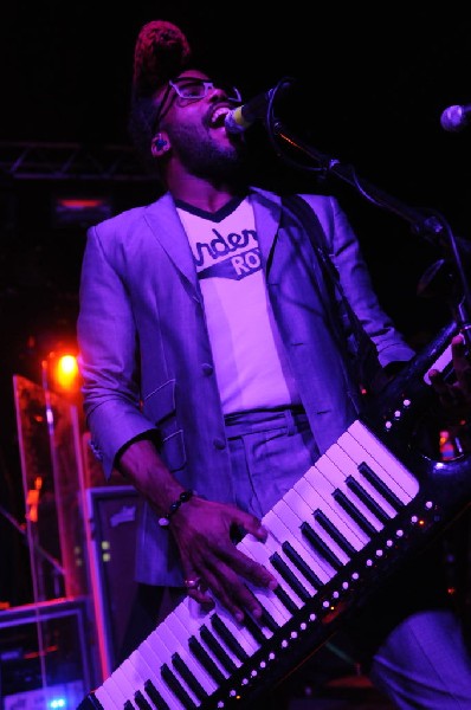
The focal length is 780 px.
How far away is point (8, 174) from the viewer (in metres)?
8.23

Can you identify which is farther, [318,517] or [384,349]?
[384,349]

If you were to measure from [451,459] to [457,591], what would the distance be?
6.34 m

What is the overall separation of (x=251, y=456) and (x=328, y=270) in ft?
1.84

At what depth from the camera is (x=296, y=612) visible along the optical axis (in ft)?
5.24

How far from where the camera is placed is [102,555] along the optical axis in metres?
4.61

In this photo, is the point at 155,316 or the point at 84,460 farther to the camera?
the point at 84,460

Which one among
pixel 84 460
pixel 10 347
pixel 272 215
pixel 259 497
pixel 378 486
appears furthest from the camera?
pixel 10 347

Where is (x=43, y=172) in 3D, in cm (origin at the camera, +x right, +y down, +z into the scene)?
(-216, -205, 875)

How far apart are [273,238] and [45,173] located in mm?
6935

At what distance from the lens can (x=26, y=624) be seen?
15.4 ft

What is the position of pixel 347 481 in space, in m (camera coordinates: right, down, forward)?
(0.24, 0.27, 1.65)

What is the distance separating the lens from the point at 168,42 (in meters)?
2.59

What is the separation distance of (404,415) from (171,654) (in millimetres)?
726

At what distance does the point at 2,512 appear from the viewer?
6.32 meters

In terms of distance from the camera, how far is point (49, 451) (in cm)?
610

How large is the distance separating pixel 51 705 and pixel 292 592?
3.42 metres

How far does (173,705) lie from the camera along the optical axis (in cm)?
167

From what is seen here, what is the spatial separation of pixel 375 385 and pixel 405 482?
366 millimetres

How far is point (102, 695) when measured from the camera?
178 cm

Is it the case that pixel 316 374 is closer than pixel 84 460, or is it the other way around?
pixel 316 374

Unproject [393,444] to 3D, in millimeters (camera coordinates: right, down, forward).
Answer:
(333, 188, 1644)

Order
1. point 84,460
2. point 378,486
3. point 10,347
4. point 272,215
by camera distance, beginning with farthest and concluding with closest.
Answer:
point 10,347
point 84,460
point 272,215
point 378,486
